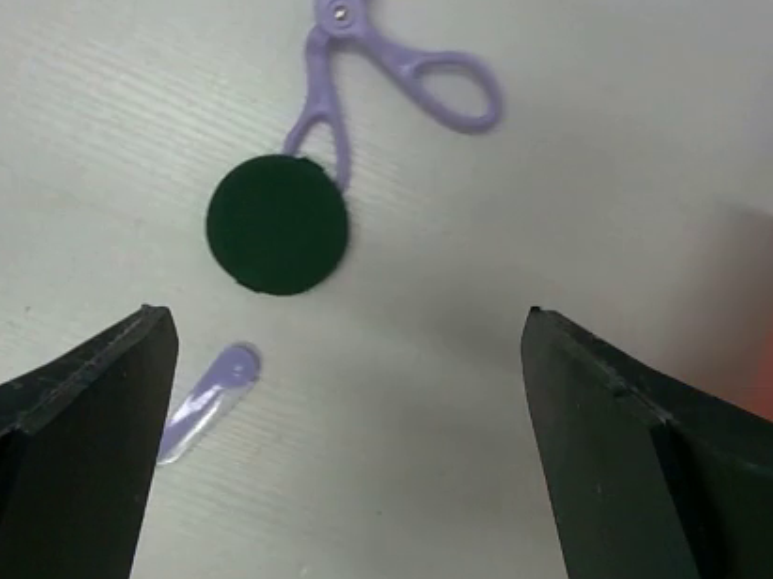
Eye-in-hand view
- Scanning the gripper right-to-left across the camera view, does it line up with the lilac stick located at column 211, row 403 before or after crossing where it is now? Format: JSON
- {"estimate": "after"}
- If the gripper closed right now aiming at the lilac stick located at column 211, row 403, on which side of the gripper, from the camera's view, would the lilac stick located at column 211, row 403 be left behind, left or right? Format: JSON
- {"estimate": "left"}
